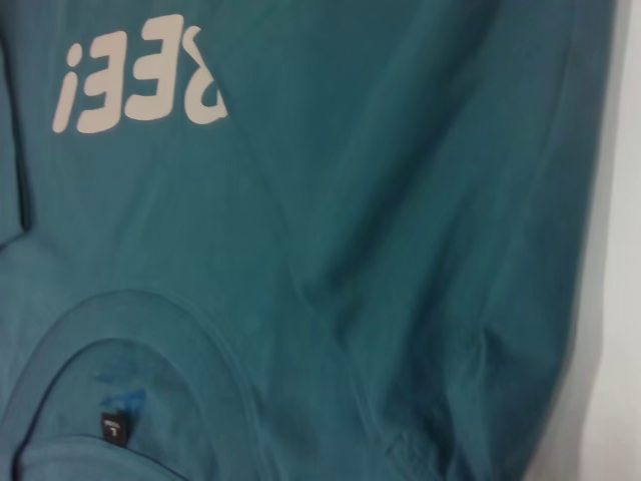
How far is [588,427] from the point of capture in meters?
0.184

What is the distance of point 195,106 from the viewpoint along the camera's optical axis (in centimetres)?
29.1

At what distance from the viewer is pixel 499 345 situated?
0.196 meters

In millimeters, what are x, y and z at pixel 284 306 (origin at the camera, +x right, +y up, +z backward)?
(-17, -26, -246)

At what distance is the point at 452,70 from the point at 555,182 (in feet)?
0.173

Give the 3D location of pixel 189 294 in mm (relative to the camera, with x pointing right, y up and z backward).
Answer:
(-62, -23, -276)

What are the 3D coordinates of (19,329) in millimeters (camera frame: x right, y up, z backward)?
(-172, -48, -344)

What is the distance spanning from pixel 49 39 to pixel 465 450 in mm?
332

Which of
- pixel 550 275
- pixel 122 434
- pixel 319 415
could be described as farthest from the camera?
pixel 122 434

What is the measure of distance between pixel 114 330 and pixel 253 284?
9.0 centimetres

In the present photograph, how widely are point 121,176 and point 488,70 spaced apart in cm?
19.4

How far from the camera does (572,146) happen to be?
7.58 inches

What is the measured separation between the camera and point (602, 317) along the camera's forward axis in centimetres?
18.6

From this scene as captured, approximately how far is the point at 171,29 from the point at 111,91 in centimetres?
5.0

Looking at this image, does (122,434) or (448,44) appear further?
(122,434)

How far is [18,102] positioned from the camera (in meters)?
0.379

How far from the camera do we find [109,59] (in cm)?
33.3

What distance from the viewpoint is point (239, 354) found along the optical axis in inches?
10.03

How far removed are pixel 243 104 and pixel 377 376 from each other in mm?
136

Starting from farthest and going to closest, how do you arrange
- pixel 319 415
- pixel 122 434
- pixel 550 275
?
pixel 122 434, pixel 319 415, pixel 550 275

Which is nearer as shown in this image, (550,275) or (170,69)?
(550,275)

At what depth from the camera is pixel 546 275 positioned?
0.634ft
